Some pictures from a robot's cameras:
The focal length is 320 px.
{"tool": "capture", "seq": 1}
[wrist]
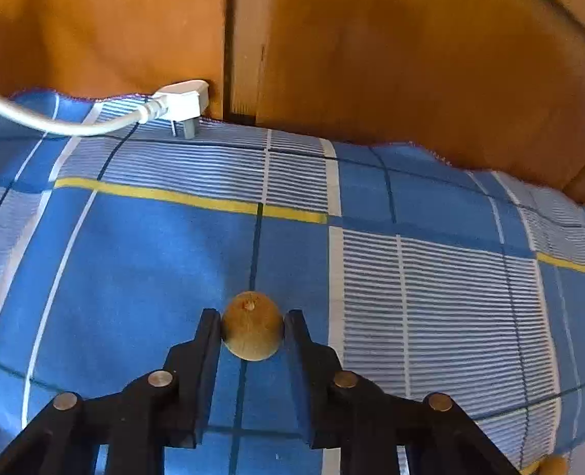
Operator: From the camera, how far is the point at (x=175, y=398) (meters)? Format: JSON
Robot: {"value_m": 0.070}
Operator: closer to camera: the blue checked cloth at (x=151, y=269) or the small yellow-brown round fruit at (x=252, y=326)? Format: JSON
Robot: {"value": "small yellow-brown round fruit"}
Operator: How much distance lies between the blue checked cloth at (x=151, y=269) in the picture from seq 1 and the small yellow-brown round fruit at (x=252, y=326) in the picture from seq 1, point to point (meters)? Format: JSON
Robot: {"value_m": 0.058}
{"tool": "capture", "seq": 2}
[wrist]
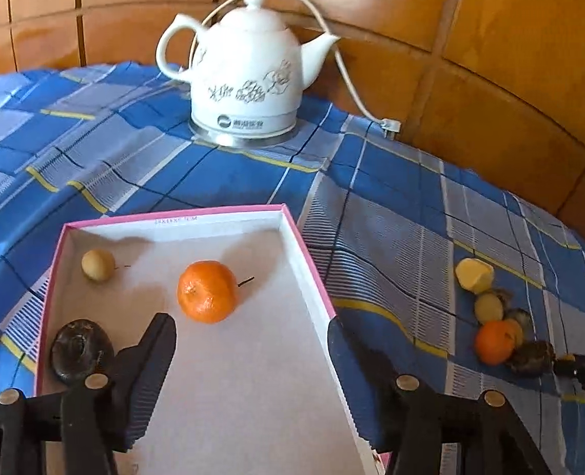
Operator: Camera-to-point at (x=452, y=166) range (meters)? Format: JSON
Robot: {"value_m": 0.484}
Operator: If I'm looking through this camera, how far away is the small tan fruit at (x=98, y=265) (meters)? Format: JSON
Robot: {"value_m": 0.196}
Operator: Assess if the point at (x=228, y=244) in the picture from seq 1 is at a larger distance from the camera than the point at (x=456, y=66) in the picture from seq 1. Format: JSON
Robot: {"value": false}
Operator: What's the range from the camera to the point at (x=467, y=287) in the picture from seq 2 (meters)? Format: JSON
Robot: {"value_m": 0.279}
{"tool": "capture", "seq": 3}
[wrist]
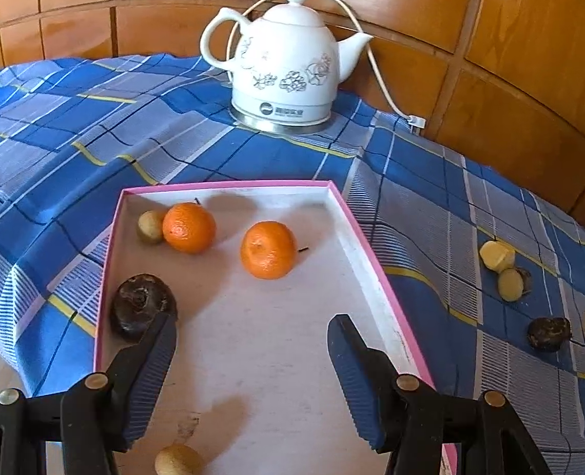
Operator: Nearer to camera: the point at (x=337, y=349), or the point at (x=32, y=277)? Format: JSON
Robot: {"value": "point at (x=337, y=349)"}
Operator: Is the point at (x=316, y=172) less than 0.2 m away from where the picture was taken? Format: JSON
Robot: {"value": false}
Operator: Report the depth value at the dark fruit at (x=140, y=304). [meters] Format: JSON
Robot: {"value_m": 0.172}
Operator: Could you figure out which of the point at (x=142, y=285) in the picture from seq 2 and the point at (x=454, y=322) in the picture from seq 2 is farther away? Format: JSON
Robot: {"value": "point at (x=454, y=322) in the picture from seq 2"}
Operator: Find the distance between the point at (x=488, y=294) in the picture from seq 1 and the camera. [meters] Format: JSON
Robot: {"value_m": 0.169}
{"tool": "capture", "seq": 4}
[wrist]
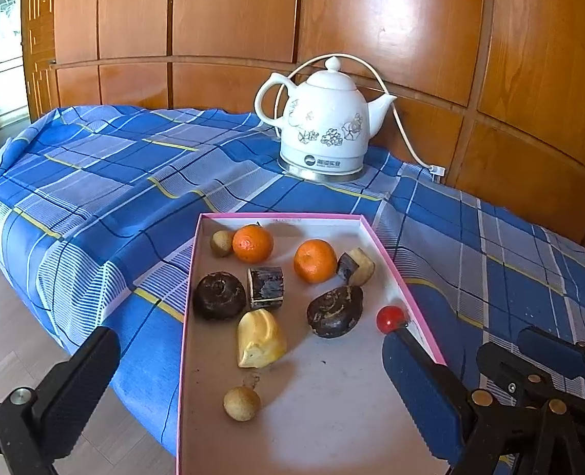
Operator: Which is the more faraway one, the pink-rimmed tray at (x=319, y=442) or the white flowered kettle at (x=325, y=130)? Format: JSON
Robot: {"value": "white flowered kettle"}
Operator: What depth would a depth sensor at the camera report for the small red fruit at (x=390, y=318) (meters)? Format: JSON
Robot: {"value_m": 0.252}
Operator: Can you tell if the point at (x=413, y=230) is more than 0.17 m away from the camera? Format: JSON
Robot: {"value": true}
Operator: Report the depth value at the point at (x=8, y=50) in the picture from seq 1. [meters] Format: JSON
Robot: {"value_m": 0.127}
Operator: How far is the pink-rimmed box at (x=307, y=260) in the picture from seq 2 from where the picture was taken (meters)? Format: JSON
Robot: {"value_m": 0.229}
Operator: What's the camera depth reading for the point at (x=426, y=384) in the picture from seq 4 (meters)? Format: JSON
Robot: {"value_m": 0.079}
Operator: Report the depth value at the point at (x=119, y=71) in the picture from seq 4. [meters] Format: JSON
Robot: {"value_m": 0.820}
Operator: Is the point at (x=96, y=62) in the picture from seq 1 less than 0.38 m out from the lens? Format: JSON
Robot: {"value": true}
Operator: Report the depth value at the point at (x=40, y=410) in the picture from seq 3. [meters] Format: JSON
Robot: {"value_m": 0.054}
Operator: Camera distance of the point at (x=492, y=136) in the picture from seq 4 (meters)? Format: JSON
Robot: {"value_m": 0.519}
